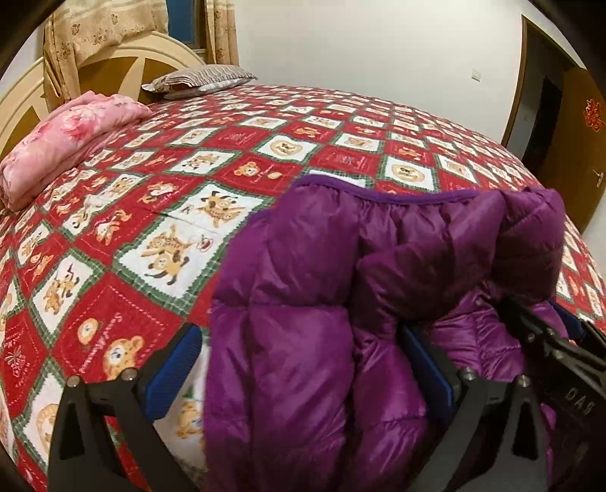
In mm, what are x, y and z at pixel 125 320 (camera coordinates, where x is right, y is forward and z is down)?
(-122, 129, 45)

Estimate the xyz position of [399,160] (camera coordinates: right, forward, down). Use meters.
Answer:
(0.167, 0.328, -0.159)

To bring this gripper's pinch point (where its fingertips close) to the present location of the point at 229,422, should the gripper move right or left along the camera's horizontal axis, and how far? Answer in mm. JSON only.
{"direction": "left", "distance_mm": 30}

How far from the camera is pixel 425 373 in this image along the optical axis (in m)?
0.075

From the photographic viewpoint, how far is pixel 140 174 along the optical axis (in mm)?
285

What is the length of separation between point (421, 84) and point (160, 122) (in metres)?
1.945

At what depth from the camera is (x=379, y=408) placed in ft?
0.234

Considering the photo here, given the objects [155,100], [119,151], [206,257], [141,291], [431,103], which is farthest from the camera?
[431,103]

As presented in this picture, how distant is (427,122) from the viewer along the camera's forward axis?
0.634m

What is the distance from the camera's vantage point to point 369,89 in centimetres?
150.6

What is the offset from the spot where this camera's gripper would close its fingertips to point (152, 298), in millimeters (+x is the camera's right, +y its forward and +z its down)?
(-106, 15, -5)

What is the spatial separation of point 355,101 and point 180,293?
0.881 m

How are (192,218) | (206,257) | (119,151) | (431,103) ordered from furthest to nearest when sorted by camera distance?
(431,103) > (119,151) > (192,218) > (206,257)

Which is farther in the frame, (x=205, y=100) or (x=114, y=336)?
(x=205, y=100)

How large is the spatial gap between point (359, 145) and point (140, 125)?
25.99 inches

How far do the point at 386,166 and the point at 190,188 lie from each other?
0.898 feet

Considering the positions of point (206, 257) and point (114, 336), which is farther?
point (206, 257)

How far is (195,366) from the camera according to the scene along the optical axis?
113 mm

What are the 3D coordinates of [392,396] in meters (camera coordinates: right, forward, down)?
(0.038, 0.073, 0.054)

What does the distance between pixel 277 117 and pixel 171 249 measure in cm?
42.5

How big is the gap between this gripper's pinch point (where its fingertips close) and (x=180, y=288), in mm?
90

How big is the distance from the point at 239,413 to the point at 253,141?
38.0 centimetres

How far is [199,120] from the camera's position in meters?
0.468

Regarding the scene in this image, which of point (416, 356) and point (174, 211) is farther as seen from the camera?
point (174, 211)

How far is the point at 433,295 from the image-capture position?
0.095 m

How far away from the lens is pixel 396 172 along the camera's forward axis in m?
0.297

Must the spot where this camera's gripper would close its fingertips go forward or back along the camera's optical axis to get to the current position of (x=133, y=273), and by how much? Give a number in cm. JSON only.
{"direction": "forward", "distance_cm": 2.6}
